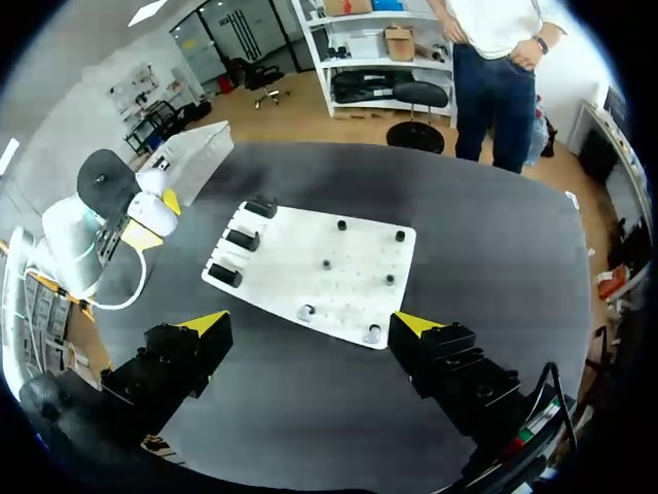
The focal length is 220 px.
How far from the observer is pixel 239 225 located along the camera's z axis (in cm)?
35.3

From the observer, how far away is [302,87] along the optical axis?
2.520 meters

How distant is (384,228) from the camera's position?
0.282 m

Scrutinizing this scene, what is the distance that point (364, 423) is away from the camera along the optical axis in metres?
0.172

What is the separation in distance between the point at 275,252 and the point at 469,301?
0.268m

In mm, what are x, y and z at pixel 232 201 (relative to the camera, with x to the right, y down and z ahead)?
(-167, -77, 406)

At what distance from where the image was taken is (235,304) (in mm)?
288

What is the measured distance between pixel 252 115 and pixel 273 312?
9.268 ft

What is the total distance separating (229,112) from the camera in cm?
275.3

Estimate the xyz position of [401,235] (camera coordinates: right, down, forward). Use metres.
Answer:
(0.108, -0.006, 0.265)

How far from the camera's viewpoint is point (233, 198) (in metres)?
0.410

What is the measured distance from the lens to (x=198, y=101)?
3.548 metres

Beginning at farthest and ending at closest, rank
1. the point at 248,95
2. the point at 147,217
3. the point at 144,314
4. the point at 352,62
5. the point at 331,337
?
the point at 248,95 → the point at 352,62 → the point at 144,314 → the point at 331,337 → the point at 147,217

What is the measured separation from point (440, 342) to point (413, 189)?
28.7 centimetres

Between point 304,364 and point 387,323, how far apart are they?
0.349ft

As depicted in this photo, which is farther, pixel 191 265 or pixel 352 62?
pixel 352 62

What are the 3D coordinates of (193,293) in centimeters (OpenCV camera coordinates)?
(-20.7, 9.1, 31.7)

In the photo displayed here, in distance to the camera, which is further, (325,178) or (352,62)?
(352,62)

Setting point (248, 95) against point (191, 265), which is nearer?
point (191, 265)

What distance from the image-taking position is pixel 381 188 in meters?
0.325

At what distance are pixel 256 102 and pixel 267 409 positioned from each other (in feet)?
10.403

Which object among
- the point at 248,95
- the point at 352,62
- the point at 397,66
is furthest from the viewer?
the point at 248,95

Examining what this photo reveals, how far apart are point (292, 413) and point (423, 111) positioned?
218.8cm
